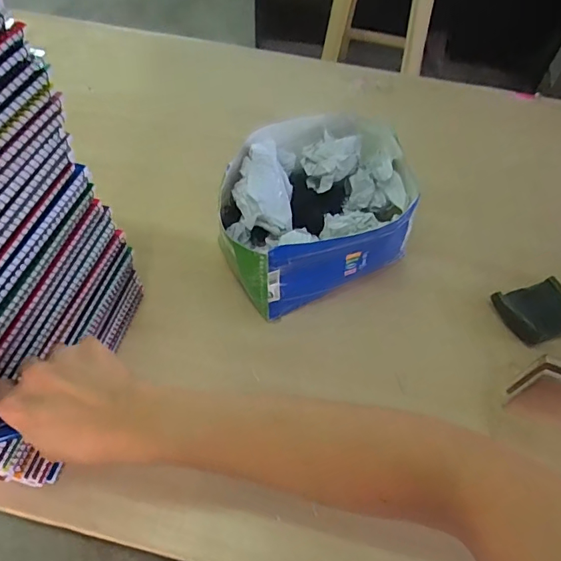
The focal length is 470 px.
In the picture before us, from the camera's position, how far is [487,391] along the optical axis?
56.5 cm

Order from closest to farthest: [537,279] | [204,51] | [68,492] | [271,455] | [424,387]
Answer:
[271,455] < [68,492] < [424,387] < [537,279] < [204,51]

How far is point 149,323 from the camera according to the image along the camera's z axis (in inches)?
23.65

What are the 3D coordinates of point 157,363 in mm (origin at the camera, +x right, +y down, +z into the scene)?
(-149, 100, 570)

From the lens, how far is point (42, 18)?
944mm

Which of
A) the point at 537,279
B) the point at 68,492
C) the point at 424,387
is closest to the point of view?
the point at 68,492

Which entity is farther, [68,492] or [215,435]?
[68,492]

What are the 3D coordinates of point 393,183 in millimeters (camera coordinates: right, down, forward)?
(141, -121, 589)

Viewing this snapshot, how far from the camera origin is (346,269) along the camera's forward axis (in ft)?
1.88

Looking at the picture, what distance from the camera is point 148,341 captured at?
0.58 m

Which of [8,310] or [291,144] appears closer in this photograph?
[8,310]

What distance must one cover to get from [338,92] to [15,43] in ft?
1.82

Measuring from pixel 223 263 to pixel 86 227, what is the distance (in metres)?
0.23

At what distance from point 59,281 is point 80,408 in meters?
0.17

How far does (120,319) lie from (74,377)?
10.14 inches

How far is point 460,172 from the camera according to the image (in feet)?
2.72

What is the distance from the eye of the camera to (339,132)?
630mm

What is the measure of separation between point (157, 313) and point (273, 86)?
0.46 meters

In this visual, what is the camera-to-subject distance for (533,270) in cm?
65.4

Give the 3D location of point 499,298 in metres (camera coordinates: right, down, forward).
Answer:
(0.282, 0.023, 0.607)

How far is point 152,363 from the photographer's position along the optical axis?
56.9 centimetres

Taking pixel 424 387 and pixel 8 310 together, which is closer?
pixel 8 310

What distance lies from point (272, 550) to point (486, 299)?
1.337 ft
